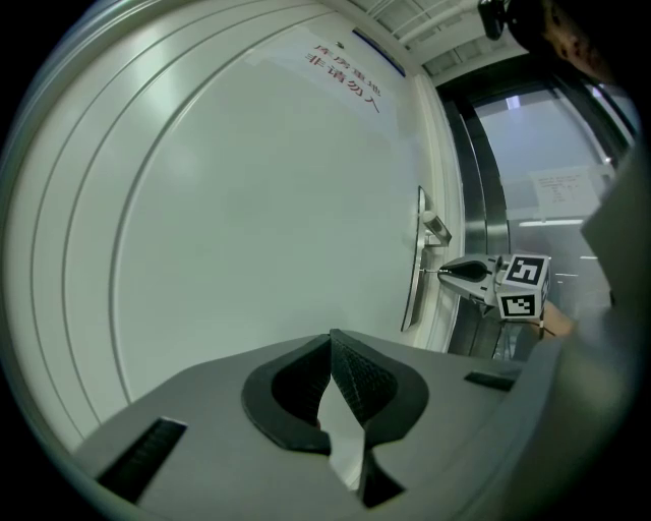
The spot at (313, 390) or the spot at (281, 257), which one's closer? Weighing the spot at (281, 257) against the spot at (313, 390) for camera distance, the nearer is the spot at (313, 390).
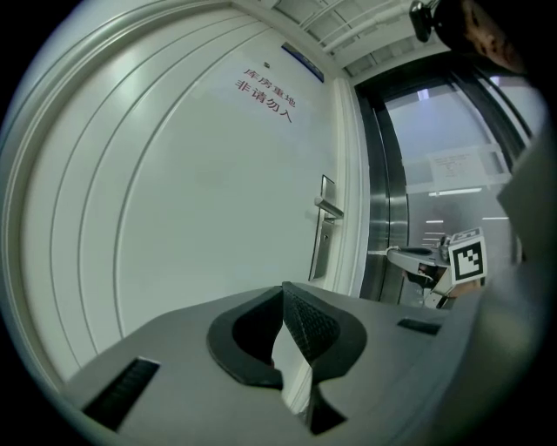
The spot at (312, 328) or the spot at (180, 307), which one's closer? Weighing the spot at (180, 307) against the spot at (312, 328) for camera distance, the nearer is the spot at (312, 328).
